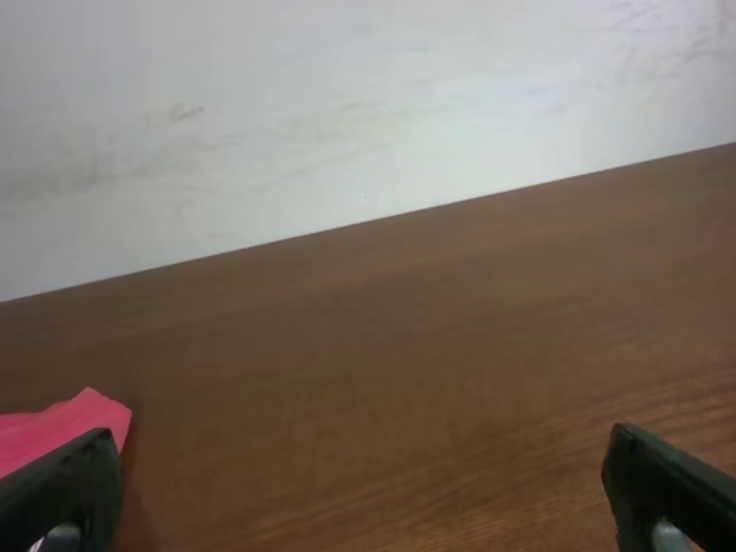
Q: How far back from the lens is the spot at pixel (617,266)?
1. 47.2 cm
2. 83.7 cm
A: 1
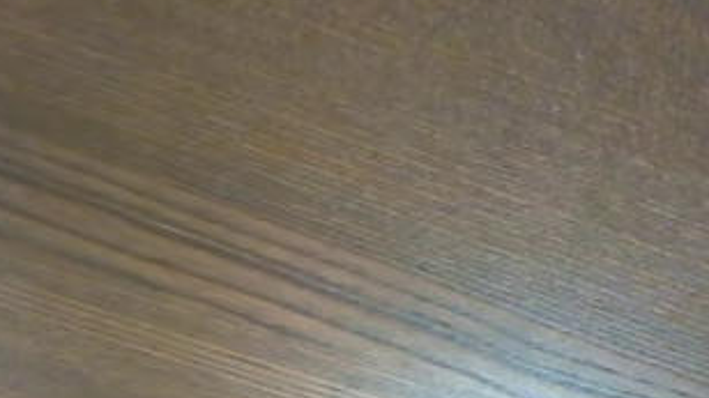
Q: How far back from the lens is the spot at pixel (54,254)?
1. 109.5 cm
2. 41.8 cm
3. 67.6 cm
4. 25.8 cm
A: 4
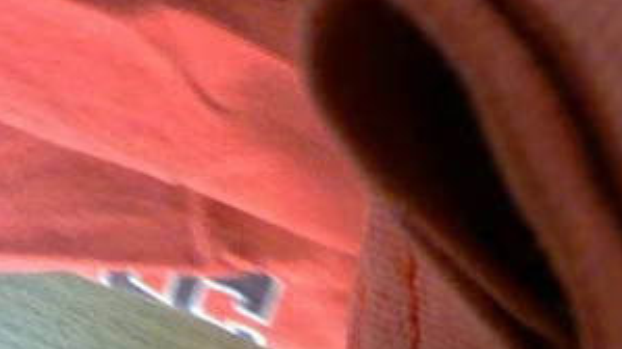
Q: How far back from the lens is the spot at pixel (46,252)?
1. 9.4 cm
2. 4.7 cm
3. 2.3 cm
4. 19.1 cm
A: 4
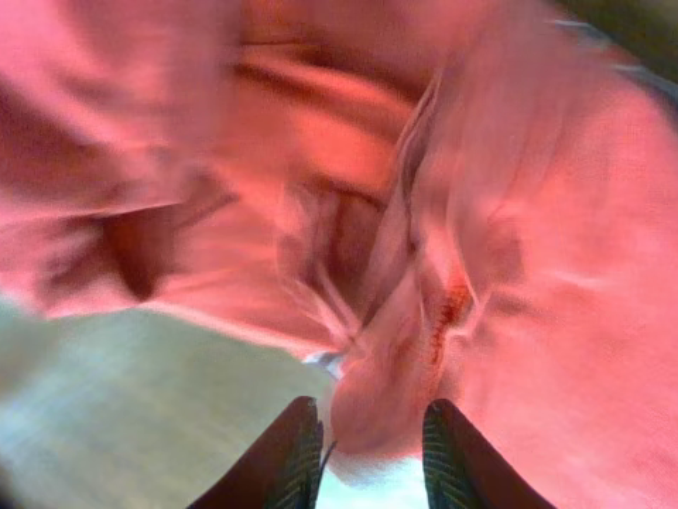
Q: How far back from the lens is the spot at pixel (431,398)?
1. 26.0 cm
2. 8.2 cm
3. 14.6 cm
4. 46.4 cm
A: 3
